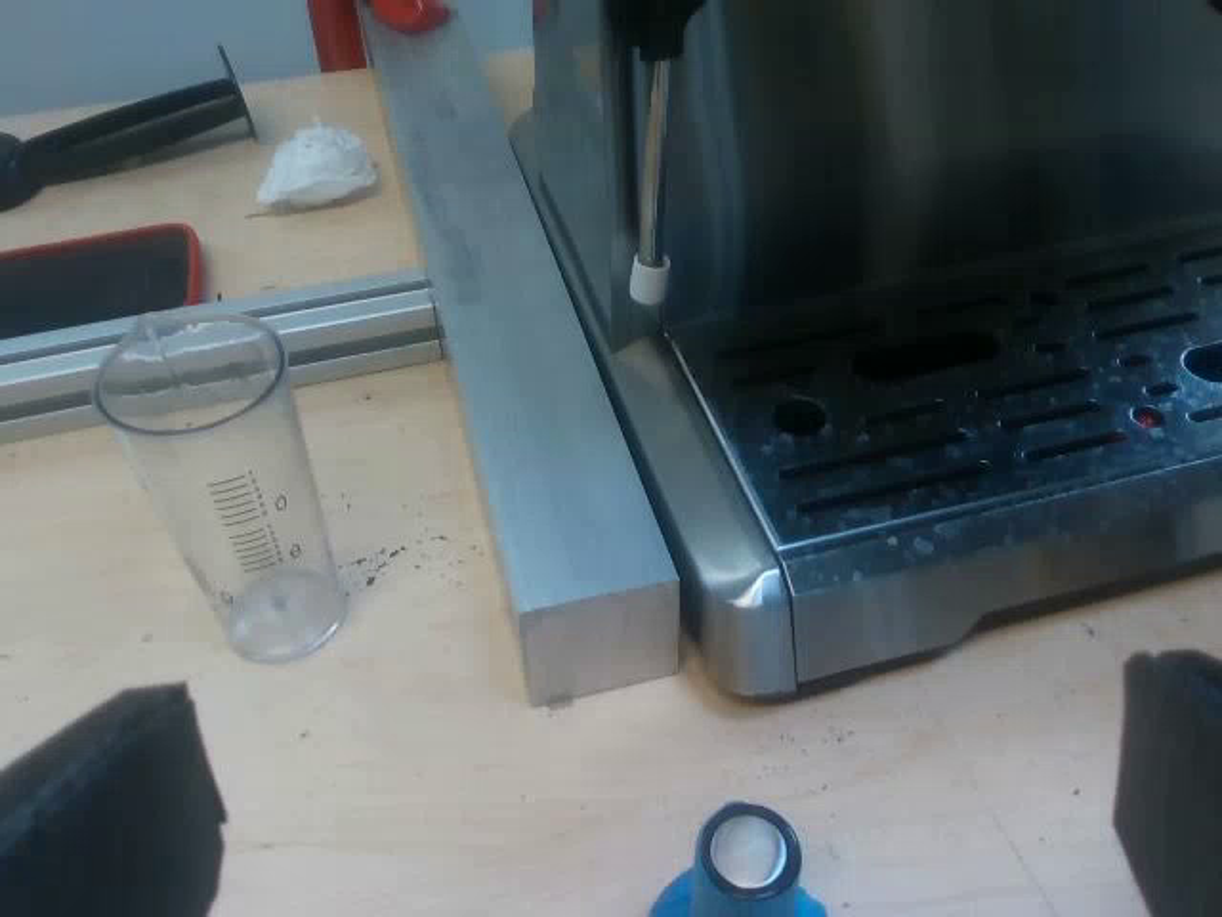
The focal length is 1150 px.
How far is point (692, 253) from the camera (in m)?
0.407
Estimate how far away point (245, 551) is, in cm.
35.4
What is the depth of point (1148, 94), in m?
0.418
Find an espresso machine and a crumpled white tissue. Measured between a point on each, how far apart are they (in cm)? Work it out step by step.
Espresso machine: pixel (917, 287), depth ≈ 44.0 cm
Crumpled white tissue: pixel (316, 169), depth ≈ 57.1 cm
Difference in the image plane ≈ 27.4 cm
Depth difference = 57.1 - 44.0 = 13.1 cm
Straight-line distance = sqrt(difference in the image plane^2 + depth difference^2) = sqrt(27.4^2 + 13.1^2) = 30.4 cm
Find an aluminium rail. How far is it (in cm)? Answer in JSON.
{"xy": [363, 329], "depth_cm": 48.3}
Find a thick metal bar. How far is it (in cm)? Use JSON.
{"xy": [516, 363], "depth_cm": 42.1}
